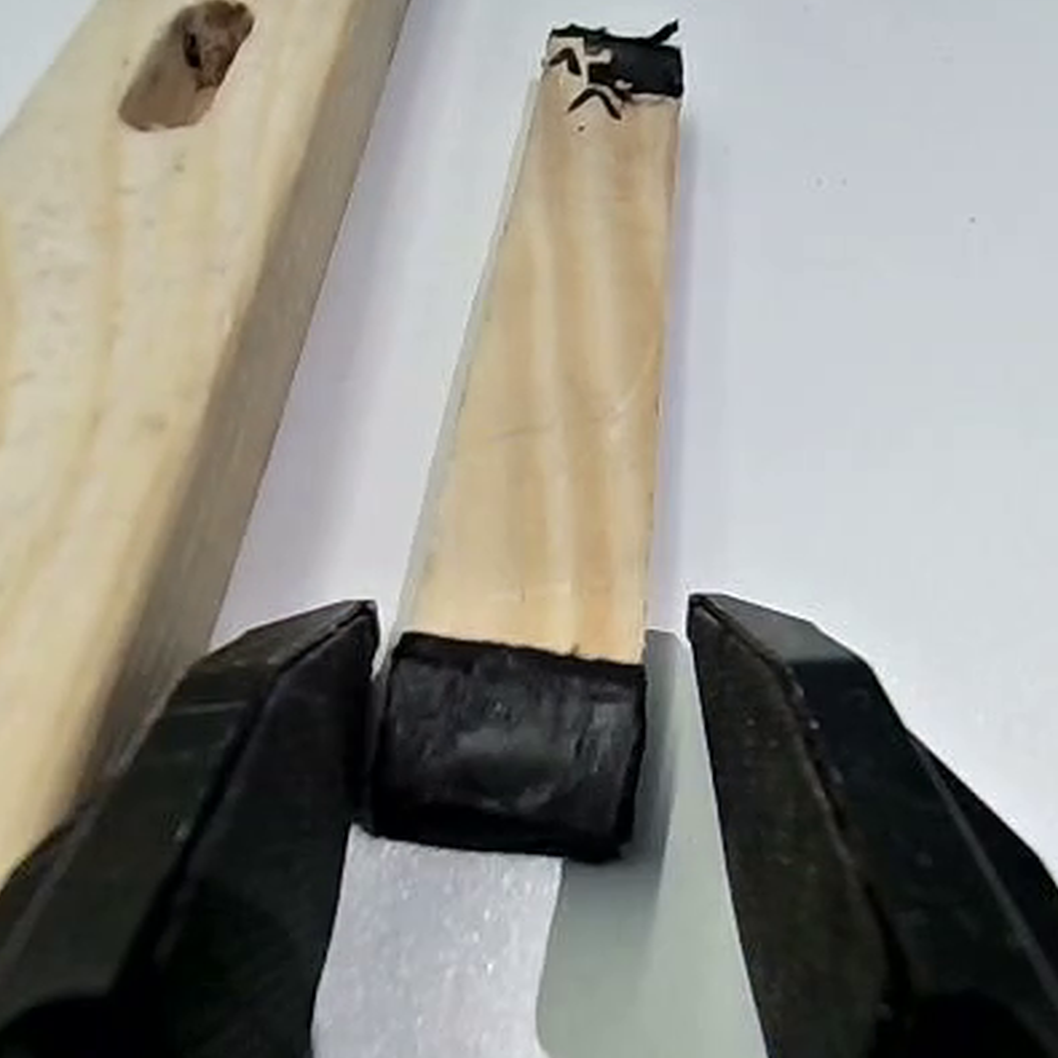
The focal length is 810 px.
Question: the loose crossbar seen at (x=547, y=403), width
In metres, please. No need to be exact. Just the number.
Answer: 0.03

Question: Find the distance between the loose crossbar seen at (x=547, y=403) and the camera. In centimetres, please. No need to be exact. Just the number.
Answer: 11

